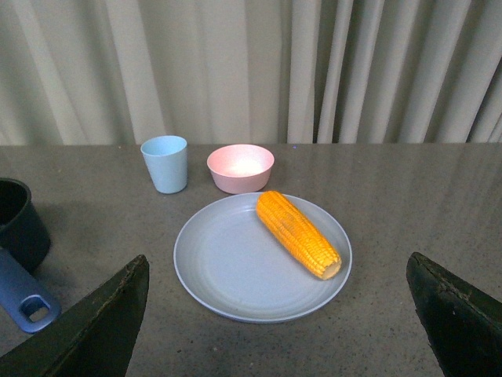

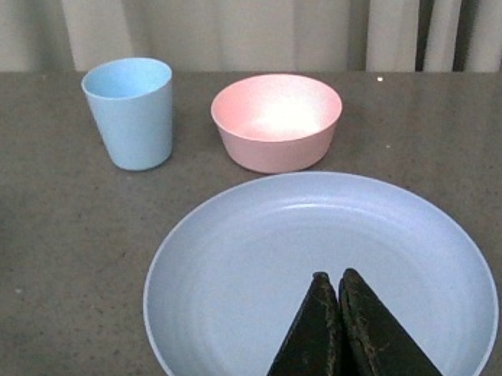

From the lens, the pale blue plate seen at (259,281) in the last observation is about 407 mm away.
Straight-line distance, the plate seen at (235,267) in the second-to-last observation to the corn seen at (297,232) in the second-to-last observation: 92 mm.
